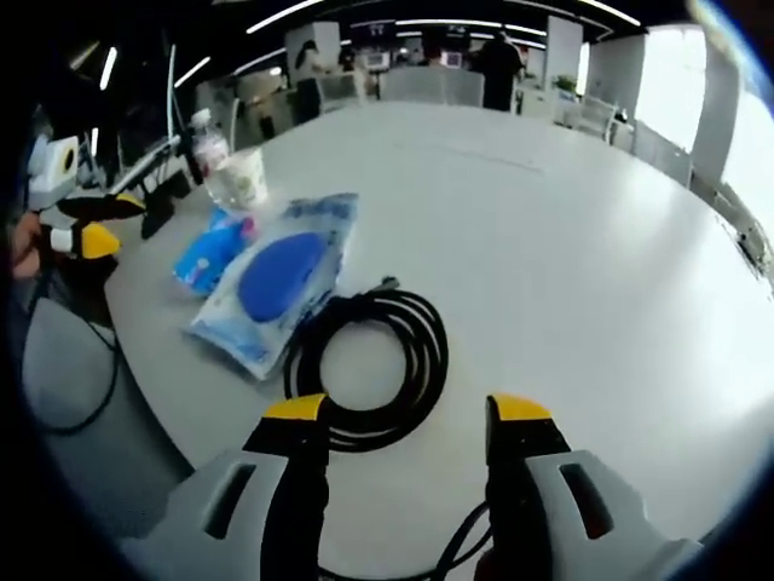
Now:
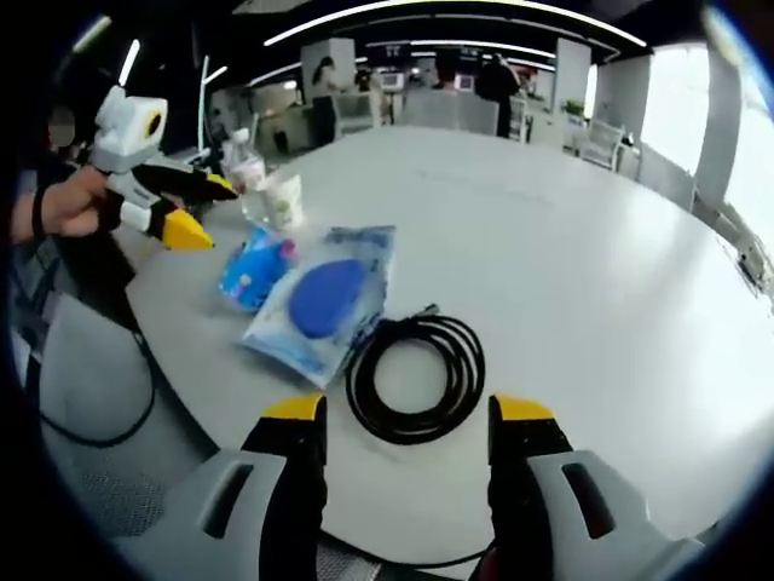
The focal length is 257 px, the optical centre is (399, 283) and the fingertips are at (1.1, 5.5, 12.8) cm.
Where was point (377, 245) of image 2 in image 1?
[337, 215]
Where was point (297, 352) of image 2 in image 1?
[240, 338]
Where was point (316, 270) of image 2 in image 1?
[270, 247]
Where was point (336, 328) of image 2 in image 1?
[284, 310]
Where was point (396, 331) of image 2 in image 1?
[347, 310]
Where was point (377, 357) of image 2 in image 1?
[325, 342]
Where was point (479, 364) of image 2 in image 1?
[442, 348]
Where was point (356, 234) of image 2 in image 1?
[315, 205]
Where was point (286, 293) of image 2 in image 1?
[237, 274]
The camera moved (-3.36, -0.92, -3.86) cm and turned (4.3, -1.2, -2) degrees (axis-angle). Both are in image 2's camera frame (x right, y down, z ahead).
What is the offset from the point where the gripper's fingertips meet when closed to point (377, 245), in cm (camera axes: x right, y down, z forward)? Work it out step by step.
In image 1: (337, 215)
Lens distortion: too large to triangulate
Depth by eye ≈ 31.4 cm
Right of the camera = (x - centre x) × depth / focal length = (377 - 399) × 31.4 / 257 = -2.7 cm
Down from the camera = (y - centre y) × depth / focal length = (245 - 283) × 31.4 / 257 = -4.6 cm
Offset = (right, down, depth) - fingertips = (-2.7, -4.6, 31.4) - (1.1, 5.5, 12.8) = (-3.8, -10.1, 18.6) cm
Between the fingers? no
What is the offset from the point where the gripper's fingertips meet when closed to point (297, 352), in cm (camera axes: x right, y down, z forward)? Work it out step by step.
In image 1: (240, 338)
Lens distortion: too large to triangulate
Depth by eye ≈ 21.5 cm
Right of the camera ≈ -9.3 cm
Down from the camera ≈ 6.3 cm
Offset = (right, down, depth) - fingertips = (-9.3, 6.3, 21.5) - (1.1, 5.5, 12.8) = (-10.4, 0.8, 8.7) cm
Between the fingers? no
